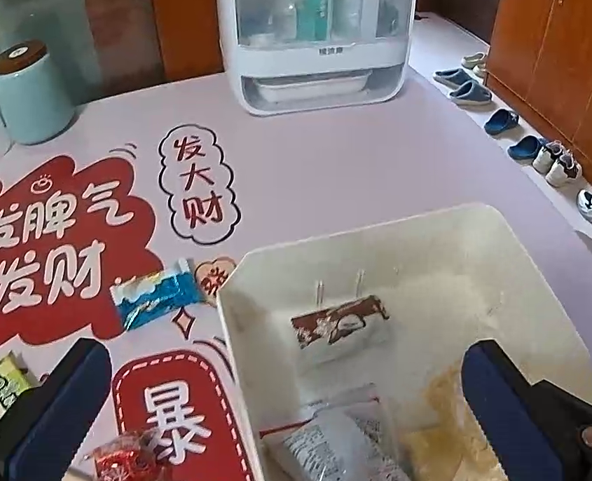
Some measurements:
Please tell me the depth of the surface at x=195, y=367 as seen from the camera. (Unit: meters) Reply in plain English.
The distance from the camera to the surface at x=195, y=367 is 0.341 m.
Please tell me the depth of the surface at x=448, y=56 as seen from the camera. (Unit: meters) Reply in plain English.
The distance from the camera to the surface at x=448, y=56 is 2.318 m.
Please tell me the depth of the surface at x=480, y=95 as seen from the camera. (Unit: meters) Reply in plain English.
The distance from the camera to the surface at x=480, y=95 is 1.938 m.
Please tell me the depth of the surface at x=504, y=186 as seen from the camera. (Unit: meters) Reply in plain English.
The distance from the camera to the surface at x=504, y=186 is 0.487 m.
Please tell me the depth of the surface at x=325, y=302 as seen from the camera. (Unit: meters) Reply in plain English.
The distance from the camera to the surface at x=325, y=302 is 0.374 m.
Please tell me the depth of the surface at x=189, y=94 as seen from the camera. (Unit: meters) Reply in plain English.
The distance from the camera to the surface at x=189, y=94 is 0.617 m.
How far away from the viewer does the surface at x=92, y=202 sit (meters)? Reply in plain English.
The range from the camera to the surface at x=92, y=202 is 0.465 m.
